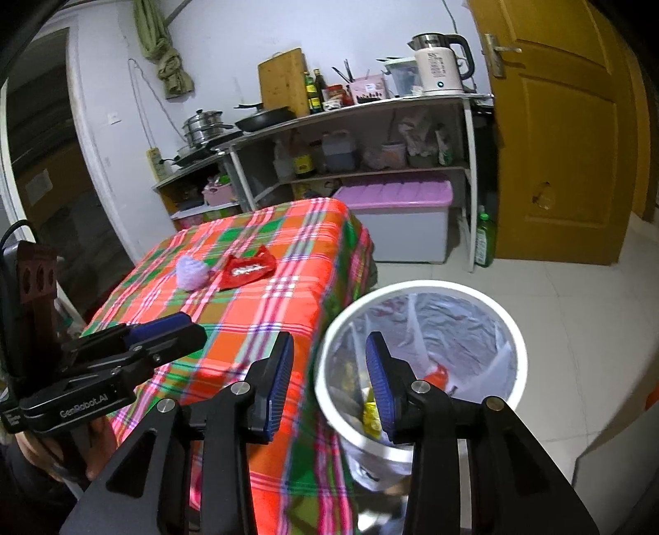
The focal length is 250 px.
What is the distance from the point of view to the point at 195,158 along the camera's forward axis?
1.119 metres

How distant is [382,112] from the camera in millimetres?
1082

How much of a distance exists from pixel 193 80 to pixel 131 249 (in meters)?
1.273

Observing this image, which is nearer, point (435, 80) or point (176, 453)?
point (176, 453)

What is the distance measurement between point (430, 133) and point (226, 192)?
40.15 inches

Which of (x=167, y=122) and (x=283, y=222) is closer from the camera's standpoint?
(x=283, y=222)

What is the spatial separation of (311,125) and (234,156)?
1.436 ft

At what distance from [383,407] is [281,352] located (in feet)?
0.161

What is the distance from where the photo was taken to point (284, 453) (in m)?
0.172

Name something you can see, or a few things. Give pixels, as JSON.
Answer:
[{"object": "yellow packet", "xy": [371, 414]}]

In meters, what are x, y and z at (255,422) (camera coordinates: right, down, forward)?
(-0.023, 0.046, 0.068)

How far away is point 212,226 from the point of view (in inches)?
24.45

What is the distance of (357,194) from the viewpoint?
3.626ft

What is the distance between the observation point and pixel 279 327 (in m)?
0.274

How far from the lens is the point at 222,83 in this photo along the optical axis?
1202mm

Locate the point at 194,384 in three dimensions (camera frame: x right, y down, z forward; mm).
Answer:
(-145, 117, 230)

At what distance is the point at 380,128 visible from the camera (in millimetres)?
1138

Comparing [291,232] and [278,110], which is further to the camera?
[278,110]
